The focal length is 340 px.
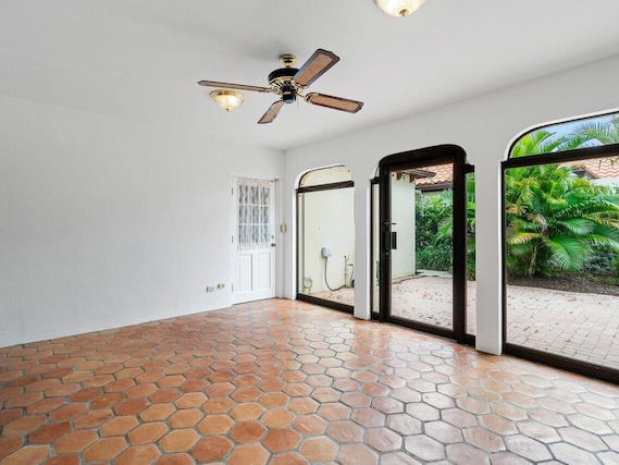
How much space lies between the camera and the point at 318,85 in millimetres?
3248

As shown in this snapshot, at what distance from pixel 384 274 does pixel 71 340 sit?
12.5 feet

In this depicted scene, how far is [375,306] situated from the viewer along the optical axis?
15.1 feet

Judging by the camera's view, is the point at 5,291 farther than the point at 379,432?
Yes

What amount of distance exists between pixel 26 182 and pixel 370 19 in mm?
3824

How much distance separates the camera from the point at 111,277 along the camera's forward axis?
4.16 meters

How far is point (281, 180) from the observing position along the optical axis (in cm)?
593

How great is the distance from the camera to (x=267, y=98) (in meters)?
3.57

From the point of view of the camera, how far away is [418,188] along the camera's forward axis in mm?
4244

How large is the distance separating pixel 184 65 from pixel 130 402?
2.69 meters

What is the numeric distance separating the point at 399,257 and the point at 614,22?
290cm

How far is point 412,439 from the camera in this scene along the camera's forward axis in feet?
6.69

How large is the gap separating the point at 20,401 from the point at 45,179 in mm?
2373

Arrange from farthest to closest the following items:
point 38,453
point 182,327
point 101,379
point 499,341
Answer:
point 182,327
point 499,341
point 101,379
point 38,453

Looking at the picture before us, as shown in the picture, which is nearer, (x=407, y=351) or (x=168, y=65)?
(x=168, y=65)

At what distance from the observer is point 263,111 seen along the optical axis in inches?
156

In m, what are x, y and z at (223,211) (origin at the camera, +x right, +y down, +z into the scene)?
(-1.34, -0.32, 5.19)

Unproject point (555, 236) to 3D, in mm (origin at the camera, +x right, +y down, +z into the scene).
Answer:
(3008, 54, 4160)

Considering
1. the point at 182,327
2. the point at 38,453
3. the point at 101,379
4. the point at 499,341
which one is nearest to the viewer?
the point at 38,453

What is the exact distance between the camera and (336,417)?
7.40ft

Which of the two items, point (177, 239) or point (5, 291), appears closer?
point (5, 291)

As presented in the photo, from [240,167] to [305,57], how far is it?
117 inches

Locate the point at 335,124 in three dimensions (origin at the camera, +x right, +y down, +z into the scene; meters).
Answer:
(0.34, -1.42, 4.43)
